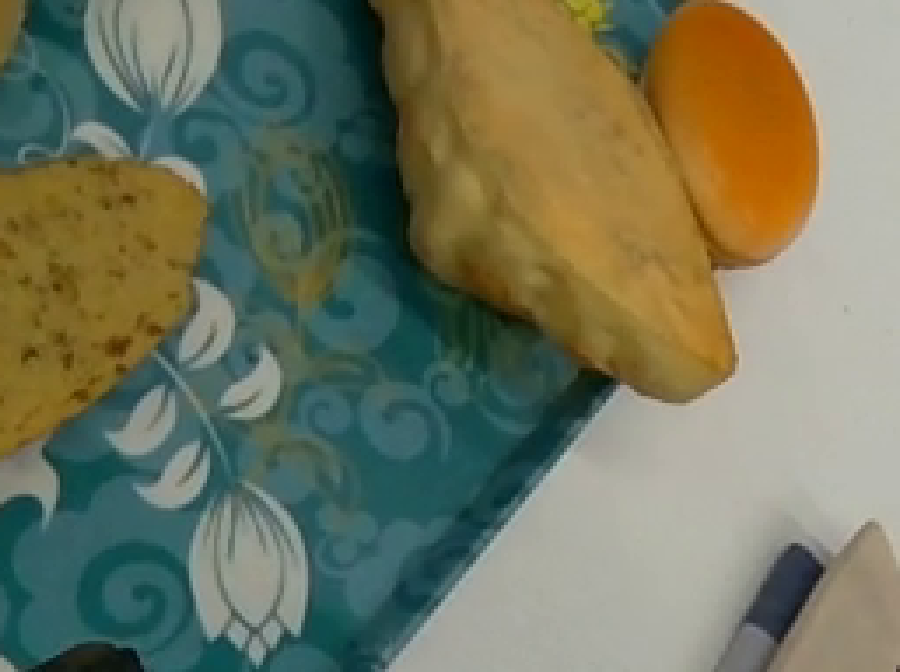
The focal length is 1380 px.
I'd like the real length of the smooth orange bun @ column 723, row 85, please.
76 millimeters
